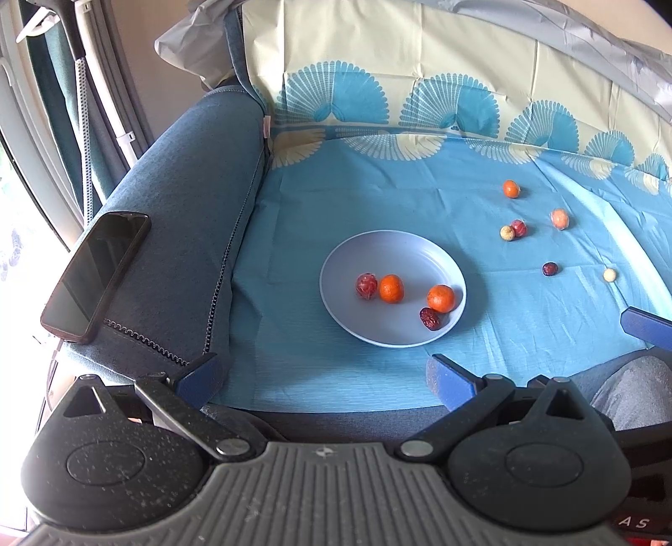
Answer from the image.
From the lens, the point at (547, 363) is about 0.332 meters away.
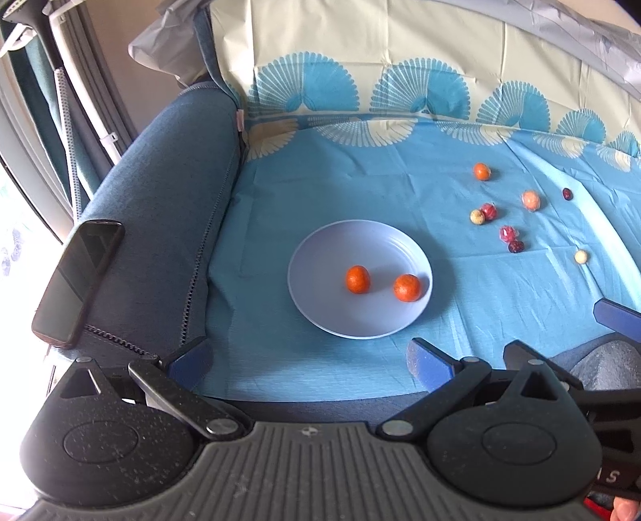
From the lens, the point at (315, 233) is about 0.447 meters away.
